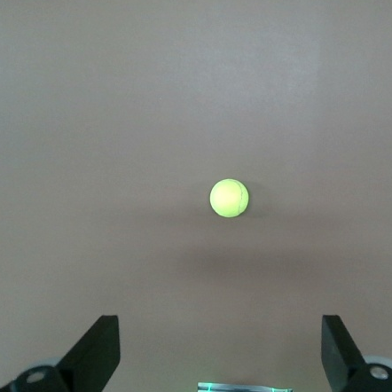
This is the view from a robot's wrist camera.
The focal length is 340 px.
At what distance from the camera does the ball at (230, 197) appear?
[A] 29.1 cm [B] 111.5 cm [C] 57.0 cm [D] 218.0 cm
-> C
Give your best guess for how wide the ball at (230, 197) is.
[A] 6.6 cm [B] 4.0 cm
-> A
